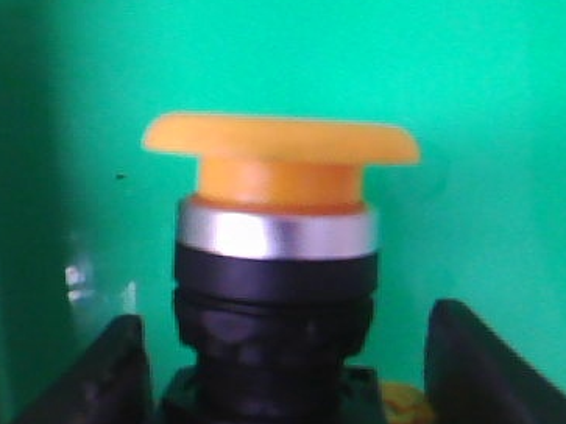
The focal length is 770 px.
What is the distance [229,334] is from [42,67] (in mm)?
122

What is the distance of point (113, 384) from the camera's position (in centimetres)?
9.3

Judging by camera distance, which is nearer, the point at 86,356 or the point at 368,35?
the point at 86,356

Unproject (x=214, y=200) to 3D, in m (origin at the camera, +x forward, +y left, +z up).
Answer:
(0.097, 0.009, 0.001)

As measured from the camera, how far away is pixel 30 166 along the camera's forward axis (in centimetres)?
18.8

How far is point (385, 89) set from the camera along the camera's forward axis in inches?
8.09

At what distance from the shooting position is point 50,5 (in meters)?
0.192

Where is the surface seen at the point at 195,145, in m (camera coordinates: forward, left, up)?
(0.093, 0.011, 0.008)

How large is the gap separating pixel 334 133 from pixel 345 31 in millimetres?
118

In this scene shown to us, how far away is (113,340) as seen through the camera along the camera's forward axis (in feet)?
0.340

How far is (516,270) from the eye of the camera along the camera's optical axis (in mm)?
207

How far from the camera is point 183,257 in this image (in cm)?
9.8

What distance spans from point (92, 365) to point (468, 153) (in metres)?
0.138

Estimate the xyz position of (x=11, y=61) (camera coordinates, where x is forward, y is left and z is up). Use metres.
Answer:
(0.189, 0.067, 0.037)

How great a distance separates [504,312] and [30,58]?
0.455ft

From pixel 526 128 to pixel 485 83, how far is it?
1.7 cm

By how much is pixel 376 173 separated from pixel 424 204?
0.015 meters

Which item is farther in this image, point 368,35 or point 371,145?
point 368,35

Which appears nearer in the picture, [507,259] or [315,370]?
[315,370]

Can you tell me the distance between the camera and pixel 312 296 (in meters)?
0.093

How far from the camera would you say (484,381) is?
9.1 centimetres
